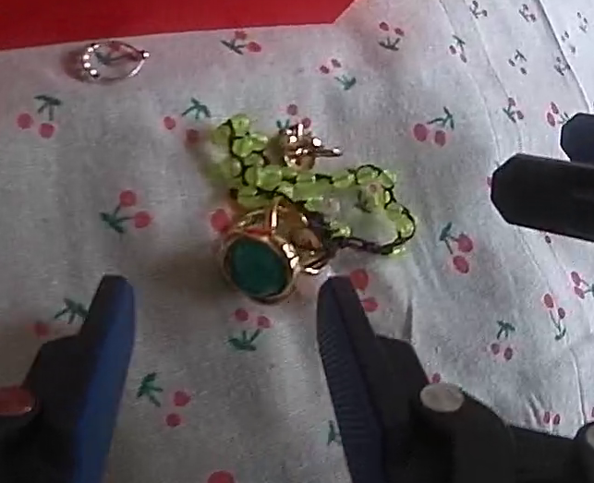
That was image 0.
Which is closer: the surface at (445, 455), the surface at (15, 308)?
Depth-wise, of the surface at (445, 455) and the surface at (15, 308), the nearer is the surface at (445, 455).
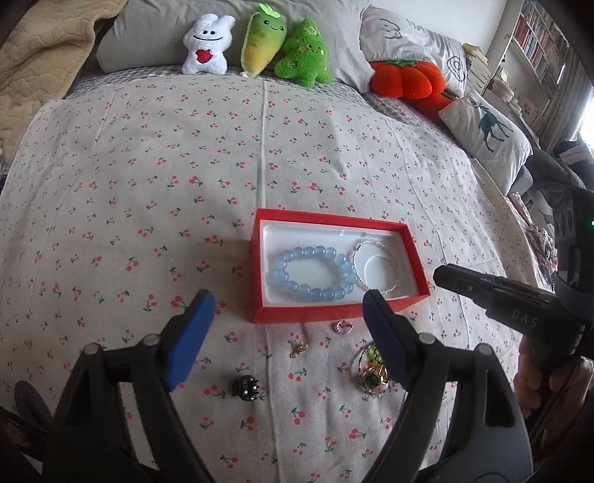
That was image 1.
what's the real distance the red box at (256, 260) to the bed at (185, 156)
In the real scene, the red box at (256, 260) and the bed at (185, 156) are separated by 19.5 cm, point to point.
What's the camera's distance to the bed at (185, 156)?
From the viewpoint of this photo, the bed at (185, 156) is 28.2 cm away.
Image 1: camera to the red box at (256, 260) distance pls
Judging by eye, the red box at (256, 260) is 19.1 cm from the camera.
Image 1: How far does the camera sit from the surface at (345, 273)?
From the lens, the surface at (345, 273) is about 21.4 cm away.
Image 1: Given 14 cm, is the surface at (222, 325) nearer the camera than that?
No
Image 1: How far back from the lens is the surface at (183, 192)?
Measured from the camera, the surface at (183, 192) is 25.1 cm away.
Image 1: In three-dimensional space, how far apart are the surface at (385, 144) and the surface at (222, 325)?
From the surface at (385, 144) to the surface at (222, 325) it is 43.3 cm.
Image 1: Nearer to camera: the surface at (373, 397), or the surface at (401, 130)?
Between the surface at (373, 397) and the surface at (401, 130), the one that comes first in depth is the surface at (373, 397).
